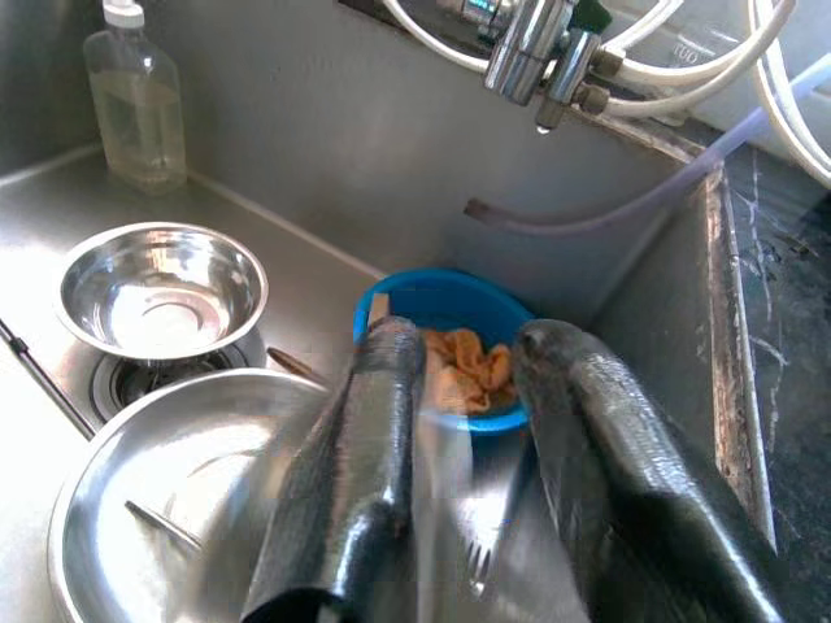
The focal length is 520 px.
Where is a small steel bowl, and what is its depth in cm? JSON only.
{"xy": [153, 292], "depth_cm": 42.1}
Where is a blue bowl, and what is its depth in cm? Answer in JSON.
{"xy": [443, 299], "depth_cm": 45.5}
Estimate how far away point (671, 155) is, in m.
0.336
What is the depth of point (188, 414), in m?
0.344
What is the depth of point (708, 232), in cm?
26.7
